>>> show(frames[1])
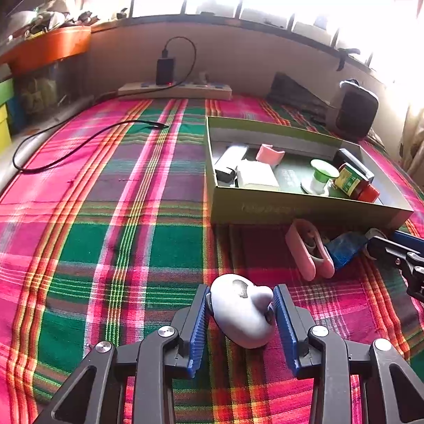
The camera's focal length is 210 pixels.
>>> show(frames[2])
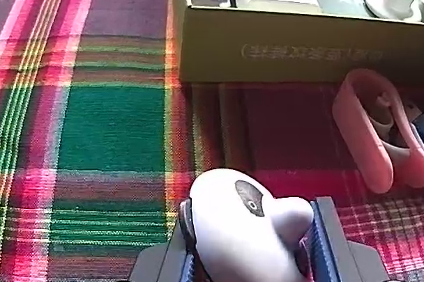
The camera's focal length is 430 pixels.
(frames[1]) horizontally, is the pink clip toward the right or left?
right
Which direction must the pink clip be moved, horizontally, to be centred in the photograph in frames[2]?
left
